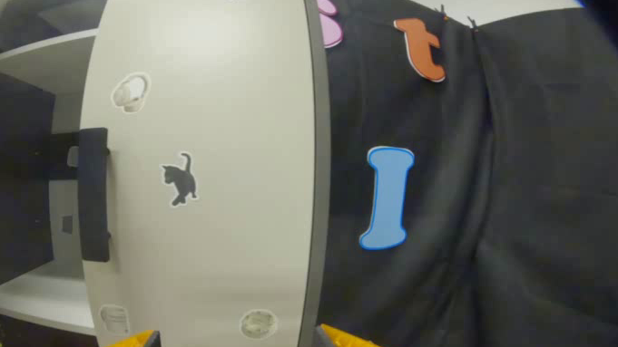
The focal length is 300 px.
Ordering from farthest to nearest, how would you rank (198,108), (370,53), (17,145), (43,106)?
(370,53) > (43,106) > (17,145) > (198,108)

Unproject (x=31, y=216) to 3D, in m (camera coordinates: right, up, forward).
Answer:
(-0.543, -0.075, 0.374)

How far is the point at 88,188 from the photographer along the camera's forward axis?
0.197 meters

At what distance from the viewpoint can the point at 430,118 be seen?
31.62 inches

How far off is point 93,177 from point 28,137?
0.406 m

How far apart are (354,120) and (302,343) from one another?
59.0cm

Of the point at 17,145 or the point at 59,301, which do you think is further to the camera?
the point at 17,145

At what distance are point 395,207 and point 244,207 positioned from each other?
22.78 inches

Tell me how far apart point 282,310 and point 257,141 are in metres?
0.204

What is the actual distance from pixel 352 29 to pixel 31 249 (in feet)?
3.292

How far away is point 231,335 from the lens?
0.868 ft

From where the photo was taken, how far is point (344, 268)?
2.378 ft

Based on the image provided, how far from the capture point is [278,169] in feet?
0.931

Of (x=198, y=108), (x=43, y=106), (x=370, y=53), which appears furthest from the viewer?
(x=370, y=53)

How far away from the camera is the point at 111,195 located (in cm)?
23.4

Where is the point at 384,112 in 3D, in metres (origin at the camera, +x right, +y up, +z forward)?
(0.209, 0.187, 0.755)

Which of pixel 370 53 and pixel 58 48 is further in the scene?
pixel 370 53

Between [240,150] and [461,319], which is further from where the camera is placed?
[461,319]

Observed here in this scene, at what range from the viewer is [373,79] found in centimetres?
74.8

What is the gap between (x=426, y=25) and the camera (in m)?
0.820

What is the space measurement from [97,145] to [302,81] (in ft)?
0.701

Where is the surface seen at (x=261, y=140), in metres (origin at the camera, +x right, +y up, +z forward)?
(-0.045, 0.037, 0.280)

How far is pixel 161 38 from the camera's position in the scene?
25.6cm
